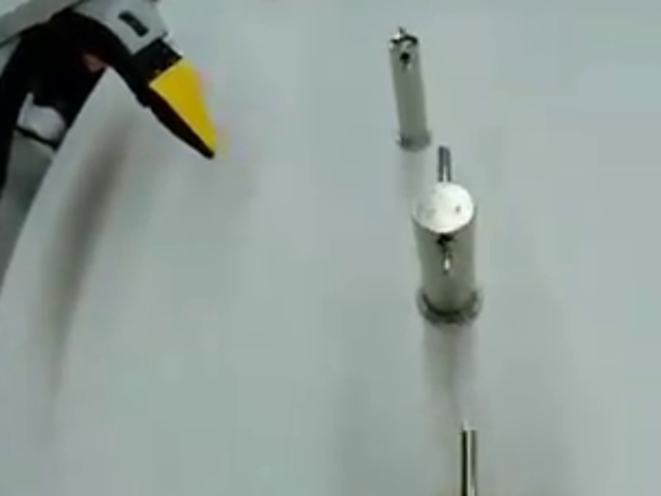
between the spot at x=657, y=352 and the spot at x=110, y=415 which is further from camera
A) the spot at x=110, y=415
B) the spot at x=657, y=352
A

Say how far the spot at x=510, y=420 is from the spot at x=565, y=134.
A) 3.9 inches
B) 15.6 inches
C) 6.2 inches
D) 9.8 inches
C

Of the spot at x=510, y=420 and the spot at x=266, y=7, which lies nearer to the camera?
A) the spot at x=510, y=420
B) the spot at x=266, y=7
A

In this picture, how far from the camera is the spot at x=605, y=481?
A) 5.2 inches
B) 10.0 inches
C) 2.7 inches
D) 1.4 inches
A

